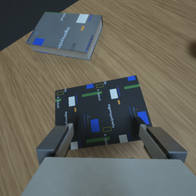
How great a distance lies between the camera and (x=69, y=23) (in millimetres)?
257

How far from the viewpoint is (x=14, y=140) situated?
0.206 m

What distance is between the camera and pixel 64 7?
1518 millimetres

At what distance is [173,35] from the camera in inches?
9.26

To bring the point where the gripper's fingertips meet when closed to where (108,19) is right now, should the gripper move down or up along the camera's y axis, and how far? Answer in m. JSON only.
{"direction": "up", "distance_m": 0.279}

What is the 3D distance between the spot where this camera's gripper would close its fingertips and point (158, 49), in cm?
22.2

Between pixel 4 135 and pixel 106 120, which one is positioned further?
pixel 4 135

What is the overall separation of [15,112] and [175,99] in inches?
14.08

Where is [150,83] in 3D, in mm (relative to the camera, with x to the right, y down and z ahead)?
(115, -31, 205)

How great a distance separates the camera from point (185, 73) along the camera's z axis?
20.2cm

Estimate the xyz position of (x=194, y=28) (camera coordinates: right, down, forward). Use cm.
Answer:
(23.9, -17.3, 23.3)

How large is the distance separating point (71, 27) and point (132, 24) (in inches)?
6.63

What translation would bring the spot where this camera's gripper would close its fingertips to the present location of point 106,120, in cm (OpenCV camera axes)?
(0.3, 0.1, 1.9)

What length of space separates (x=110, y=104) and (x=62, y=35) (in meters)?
0.220

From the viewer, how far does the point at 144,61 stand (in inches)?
8.79

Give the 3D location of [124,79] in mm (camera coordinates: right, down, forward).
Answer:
(56, -39, 195)

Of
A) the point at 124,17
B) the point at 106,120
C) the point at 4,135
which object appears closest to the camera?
the point at 106,120

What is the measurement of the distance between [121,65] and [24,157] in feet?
0.964

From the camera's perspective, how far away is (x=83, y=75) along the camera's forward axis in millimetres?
234

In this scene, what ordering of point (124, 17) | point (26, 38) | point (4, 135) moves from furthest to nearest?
1. point (26, 38)
2. point (124, 17)
3. point (4, 135)

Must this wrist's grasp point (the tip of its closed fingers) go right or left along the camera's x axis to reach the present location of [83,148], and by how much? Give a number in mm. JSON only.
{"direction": "left", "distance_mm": 42}

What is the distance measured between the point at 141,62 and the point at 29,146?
31.1 cm

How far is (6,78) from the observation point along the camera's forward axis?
0.264 m

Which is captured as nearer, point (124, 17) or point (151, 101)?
point (151, 101)

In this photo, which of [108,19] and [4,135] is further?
[108,19]

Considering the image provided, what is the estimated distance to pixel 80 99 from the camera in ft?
0.638

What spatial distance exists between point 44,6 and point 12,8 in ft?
2.162
